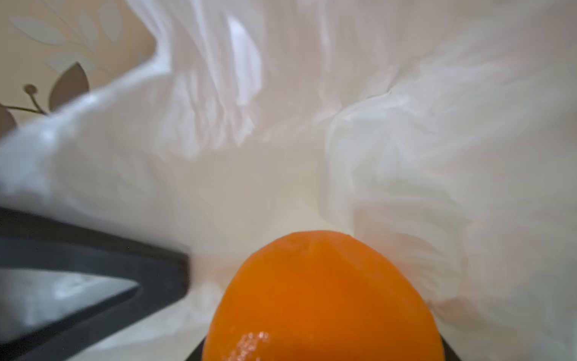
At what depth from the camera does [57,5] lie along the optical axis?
0.53 m

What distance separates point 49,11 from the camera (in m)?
0.52

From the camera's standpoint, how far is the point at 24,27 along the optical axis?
0.50 meters

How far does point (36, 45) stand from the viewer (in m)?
0.52

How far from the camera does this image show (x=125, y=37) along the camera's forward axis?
0.63m

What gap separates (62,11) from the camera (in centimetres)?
53.7
